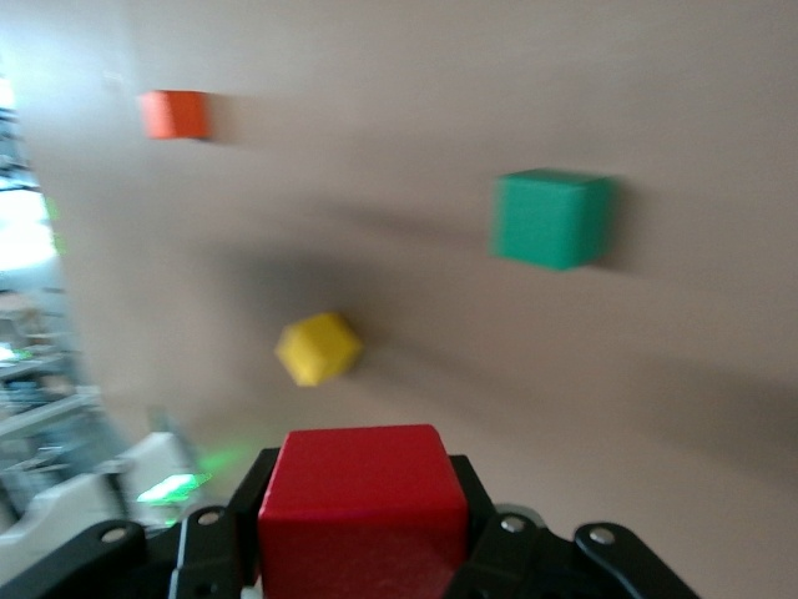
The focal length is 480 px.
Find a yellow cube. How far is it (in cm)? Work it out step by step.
Pixel: (317, 348)
Edges: (283, 365), (350, 331)
Apparent size = √((350 − 283)² + (365 − 331)²) = 75 px
True size ≈ 7.7 cm
Depth = focal length × true size ÷ apparent size = 480 × 7.7 ÷ 75 = 49.3 cm
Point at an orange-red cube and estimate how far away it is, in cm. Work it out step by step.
Pixel: (172, 112)
Edges: (142, 114), (206, 114)
Apparent size = 206 − 142 = 64 px
True size ≈ 7.6 cm
Depth = focal length × true size ÷ apparent size = 480 × 7.6 ÷ 64 = 57.0 cm
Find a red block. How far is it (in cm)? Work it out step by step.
Pixel: (364, 517)
Edges: (259, 512), (466, 512)
Apparent size = 466 − 259 = 207 px
True size ≈ 5.2 cm
Depth = focal length × true size ÷ apparent size = 480 × 5.2 ÷ 207 = 12.1 cm
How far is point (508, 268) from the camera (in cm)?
34.7
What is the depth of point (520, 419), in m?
0.38
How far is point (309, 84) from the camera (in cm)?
43.5
